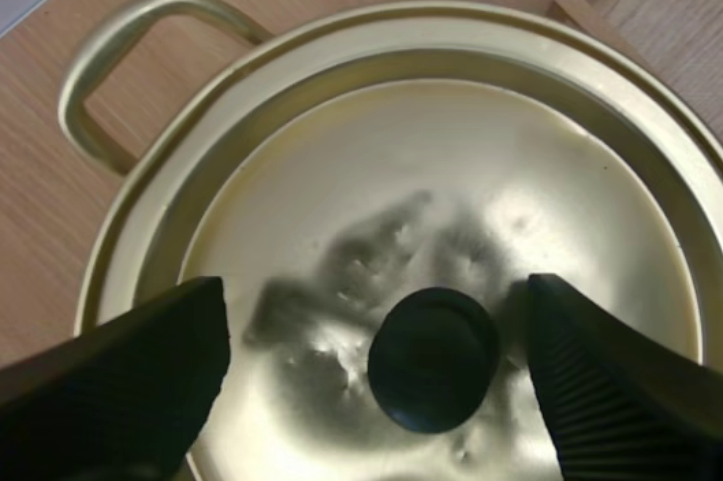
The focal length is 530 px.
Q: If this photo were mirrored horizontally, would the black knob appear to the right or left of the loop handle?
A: Left
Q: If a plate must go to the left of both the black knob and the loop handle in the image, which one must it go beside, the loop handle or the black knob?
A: The loop handle
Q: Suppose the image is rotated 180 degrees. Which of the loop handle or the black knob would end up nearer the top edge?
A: The black knob
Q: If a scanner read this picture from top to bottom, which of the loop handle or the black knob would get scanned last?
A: The black knob
